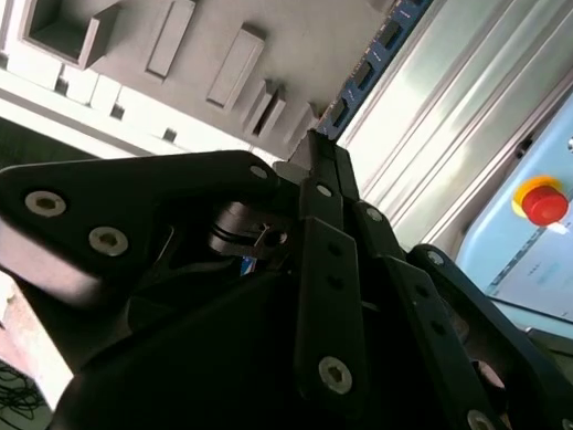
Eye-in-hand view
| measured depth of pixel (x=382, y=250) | 11.3 cm |
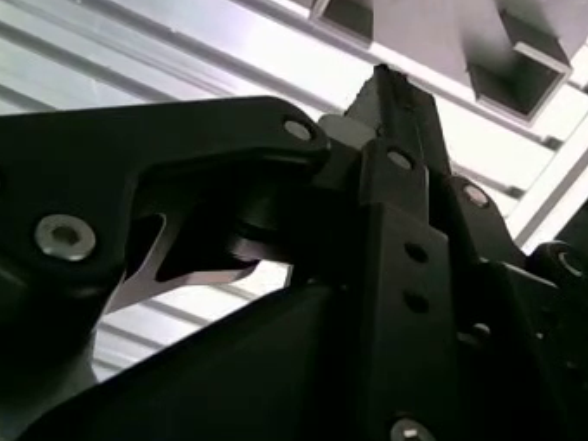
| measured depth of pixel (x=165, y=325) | 51.5 cm |
